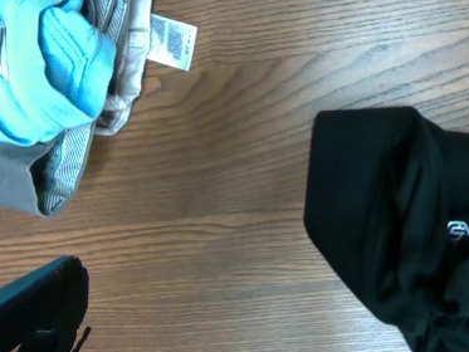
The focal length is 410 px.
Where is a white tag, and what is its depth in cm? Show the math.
Location: (174, 34)
Opposite edges: (164, 63), (175, 22)
Apparent span = sqrt((175 - 164)^2 + (63 - 22)^2) = 42 px
True span: about 3.4 cm
Distance = focal length * true span / apparent span = 410 * 3.4 / 42 = 33.2 cm
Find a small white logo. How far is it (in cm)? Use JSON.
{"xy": [459, 229], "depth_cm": 27.0}
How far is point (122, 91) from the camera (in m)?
0.317
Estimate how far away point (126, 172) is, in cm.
35.0
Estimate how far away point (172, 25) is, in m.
0.327
